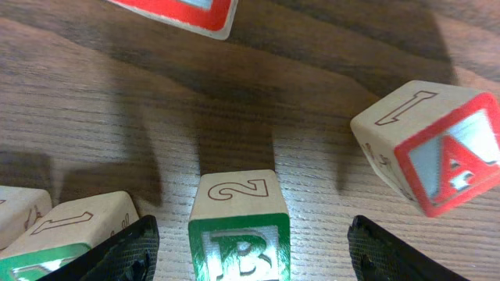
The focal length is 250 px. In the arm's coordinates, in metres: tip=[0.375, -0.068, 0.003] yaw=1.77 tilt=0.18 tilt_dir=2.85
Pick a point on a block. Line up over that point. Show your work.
Block: at (240, 218)
Where the gripper would land: (249, 230)
Gap right in the image ≈ -0.004 m
Gap up in the image ≈ 0.017 m
Image right, in the arm's axes = (cos(yaw), sin(yaw)) = (cos(1.77), sin(1.77)) = (-0.198, 0.980)
Image up, in the arm's axes = (-sin(yaw), cos(yaw)) = (-0.980, -0.198)
Move = gap right × image right + gap up × image up = -0.004 × (-0.198, 0.980) + 0.017 × (-0.980, -0.198) = (-0.016, -0.007) m
Target = tip + move = (0.375, -0.068) + (-0.016, -0.007) = (0.359, -0.075) m
Distance to move = √((-0.016)² + (-0.007)²) = 0.017 m
Lined up before the move (within 0.02 m)? 0.017 < 0.02, so yes
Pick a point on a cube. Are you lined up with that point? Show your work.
Cube: at (25, 202)
Where the gripper would land: (249, 230)
Gap right in the image ≈ -0.080 m
Gap up in the image ≈ 0.012 m
Image right, in the arm's axes = (cos(yaw), sin(yaw)) = (cos(1.77), sin(1.77)) = (-0.198, 0.980)
Image up, in the arm's axes = (-sin(yaw), cos(yaw)) = (-0.980, -0.198)
Move = gap right × image right + gap up × image up = -0.080 × (-0.198, 0.980) + 0.012 × (-0.980, -0.198) = (0.004, -0.081) m
Target = tip + move = (0.375, -0.068) + (0.004, -0.081) = (0.379, -0.149) m
Distance to move = √(0.004² + (-0.081)²) = 0.081 m
Lined up (within 0.02 m)? 0.081 ≥ 0.02, so no
